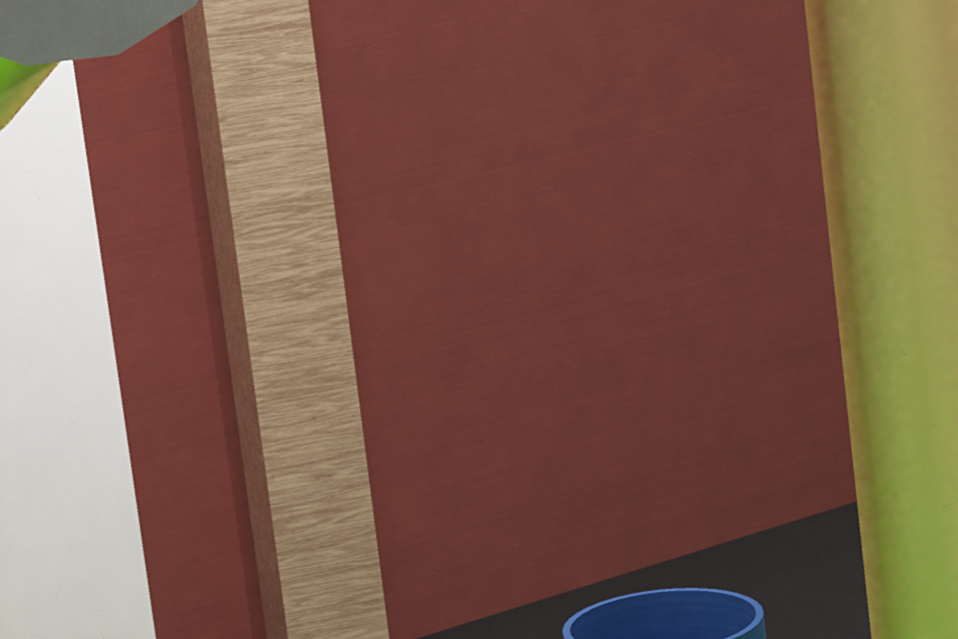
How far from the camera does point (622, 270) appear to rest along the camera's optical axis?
191.06 inches

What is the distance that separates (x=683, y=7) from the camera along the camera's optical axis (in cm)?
484.9

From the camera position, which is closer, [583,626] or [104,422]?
[583,626]

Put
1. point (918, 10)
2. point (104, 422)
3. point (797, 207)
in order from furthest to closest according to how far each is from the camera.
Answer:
point (797, 207)
point (104, 422)
point (918, 10)

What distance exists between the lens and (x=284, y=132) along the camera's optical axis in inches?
168.82

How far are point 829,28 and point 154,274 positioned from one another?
3.551m

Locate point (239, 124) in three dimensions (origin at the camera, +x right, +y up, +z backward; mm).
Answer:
(-311, 252, -4271)

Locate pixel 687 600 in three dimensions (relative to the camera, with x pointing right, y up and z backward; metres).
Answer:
(0.090, -0.121, -1.425)

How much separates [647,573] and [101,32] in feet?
13.530

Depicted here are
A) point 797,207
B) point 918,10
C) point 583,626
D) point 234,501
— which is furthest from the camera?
point 797,207

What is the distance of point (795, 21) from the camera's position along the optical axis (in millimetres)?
4963

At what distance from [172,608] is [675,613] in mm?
3149

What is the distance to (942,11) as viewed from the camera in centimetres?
91.0

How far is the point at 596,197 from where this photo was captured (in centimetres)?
481.1

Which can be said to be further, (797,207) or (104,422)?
(797,207)

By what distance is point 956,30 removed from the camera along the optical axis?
912 mm

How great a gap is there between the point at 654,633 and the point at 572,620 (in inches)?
1.83

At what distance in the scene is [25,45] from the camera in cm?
83.0

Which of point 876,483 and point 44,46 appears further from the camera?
point 876,483

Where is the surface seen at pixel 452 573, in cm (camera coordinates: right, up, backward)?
(-3.8, -36.7, -476.4)

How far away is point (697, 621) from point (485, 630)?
3335 mm

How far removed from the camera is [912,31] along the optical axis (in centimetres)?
91.5

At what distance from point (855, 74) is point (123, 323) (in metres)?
3.547
